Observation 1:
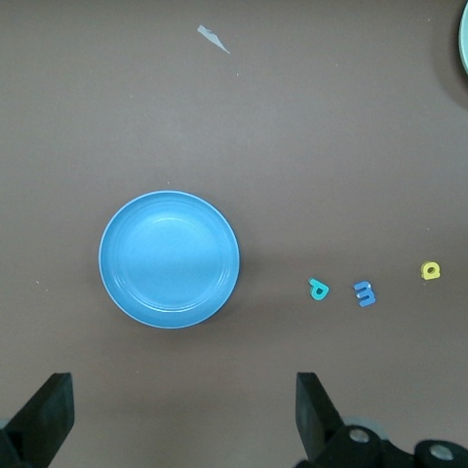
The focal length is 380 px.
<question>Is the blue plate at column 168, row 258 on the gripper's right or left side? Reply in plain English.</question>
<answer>Left, as far as I can tell.</answer>
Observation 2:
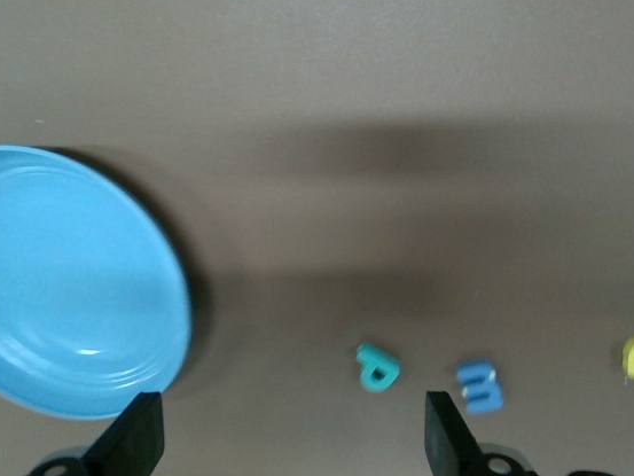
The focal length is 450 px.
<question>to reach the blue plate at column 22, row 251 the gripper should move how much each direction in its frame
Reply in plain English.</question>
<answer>0.197 m left, 0.037 m up and 0.143 m forward.</answer>
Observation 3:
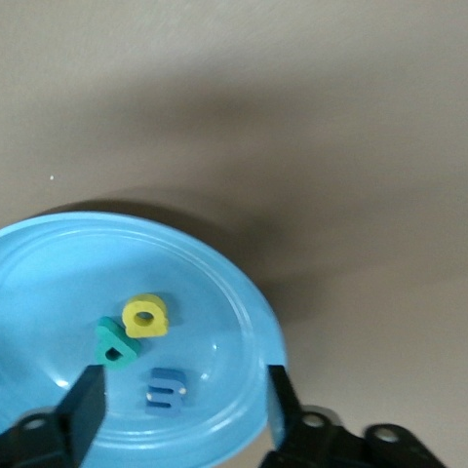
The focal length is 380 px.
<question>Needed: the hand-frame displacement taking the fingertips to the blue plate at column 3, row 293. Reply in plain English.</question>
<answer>You'd move 0.106 m left, 0.026 m up and 0.050 m forward.</answer>
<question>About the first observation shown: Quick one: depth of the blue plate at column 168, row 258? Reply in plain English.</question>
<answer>0.551 m.</answer>
